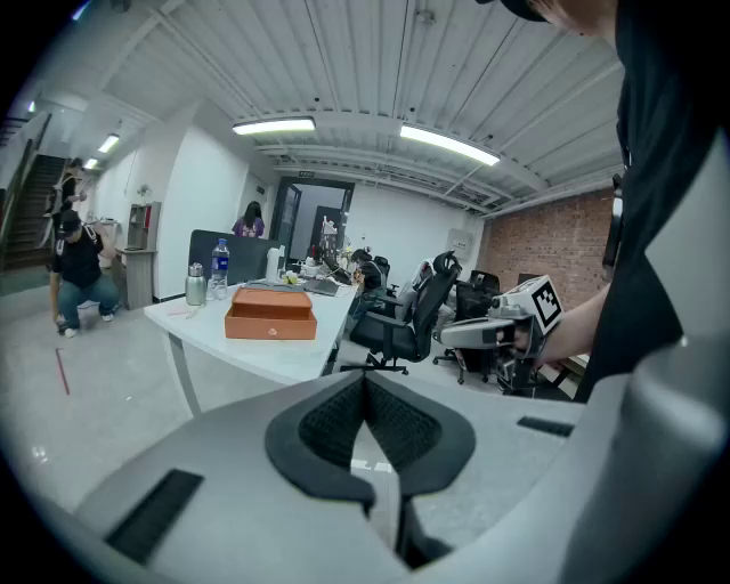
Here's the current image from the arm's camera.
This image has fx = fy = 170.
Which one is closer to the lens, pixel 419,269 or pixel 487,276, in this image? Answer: Pixel 487,276
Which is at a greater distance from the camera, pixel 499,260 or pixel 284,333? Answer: Pixel 499,260
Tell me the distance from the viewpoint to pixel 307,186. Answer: 12.4 feet
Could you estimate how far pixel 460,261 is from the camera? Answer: 12.5 feet
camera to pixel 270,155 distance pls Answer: 9.0 feet
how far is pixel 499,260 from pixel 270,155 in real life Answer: 17.0 feet
